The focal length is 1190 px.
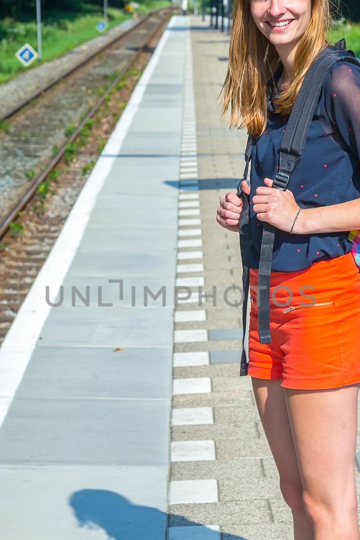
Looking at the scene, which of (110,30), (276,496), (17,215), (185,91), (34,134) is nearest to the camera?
(276,496)

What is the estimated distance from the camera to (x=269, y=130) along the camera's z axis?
311 centimetres

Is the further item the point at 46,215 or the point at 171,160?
the point at 171,160

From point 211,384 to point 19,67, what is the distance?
31077mm

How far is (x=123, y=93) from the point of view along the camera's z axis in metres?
29.5

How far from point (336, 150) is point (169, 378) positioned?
13.1 ft

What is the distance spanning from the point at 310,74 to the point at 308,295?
0.55m

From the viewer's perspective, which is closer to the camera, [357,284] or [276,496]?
[357,284]

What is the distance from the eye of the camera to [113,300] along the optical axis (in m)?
8.79

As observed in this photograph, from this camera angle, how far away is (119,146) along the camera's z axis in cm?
1865

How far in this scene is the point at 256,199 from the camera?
2.94 m

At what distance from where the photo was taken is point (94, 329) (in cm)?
797

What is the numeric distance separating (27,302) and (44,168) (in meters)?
7.60

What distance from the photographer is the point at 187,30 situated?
73.0 meters

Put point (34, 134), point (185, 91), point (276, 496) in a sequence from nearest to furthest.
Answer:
point (276, 496), point (34, 134), point (185, 91)

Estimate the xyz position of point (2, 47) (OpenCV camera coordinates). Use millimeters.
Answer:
(-6127, -7686, 41367)

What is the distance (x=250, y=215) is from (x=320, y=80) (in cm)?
39

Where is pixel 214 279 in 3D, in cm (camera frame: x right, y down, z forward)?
(27, 8, 954)

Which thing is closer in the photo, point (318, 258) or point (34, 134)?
point (318, 258)

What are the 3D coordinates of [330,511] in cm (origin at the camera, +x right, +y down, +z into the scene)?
(40, 64, 313)

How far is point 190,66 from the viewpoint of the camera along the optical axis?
38824 mm

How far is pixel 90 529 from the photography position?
4750 millimetres

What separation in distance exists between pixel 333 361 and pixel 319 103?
65 cm
